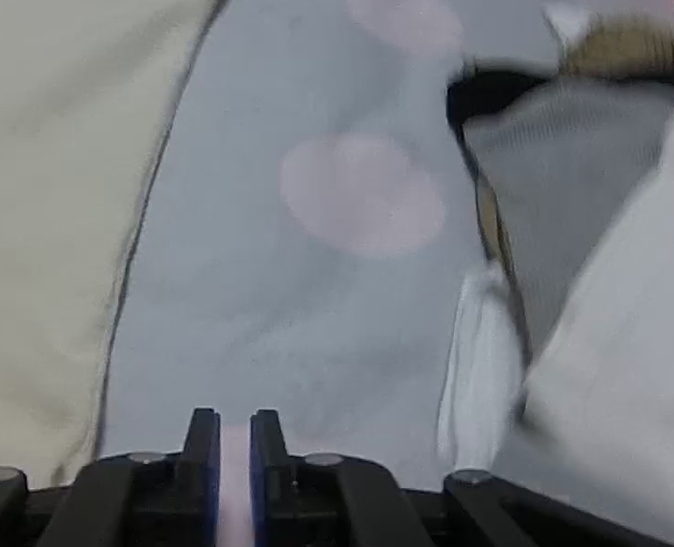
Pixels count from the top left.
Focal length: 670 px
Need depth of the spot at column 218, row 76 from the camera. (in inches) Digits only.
12.5
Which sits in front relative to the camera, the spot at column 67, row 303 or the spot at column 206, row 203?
spot at column 67, row 303
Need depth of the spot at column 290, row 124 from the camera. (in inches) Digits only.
12.3
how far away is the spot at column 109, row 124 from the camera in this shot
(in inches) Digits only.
11.0
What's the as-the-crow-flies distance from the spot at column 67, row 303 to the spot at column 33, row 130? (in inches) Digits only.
3.5
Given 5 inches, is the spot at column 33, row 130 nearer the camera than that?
no
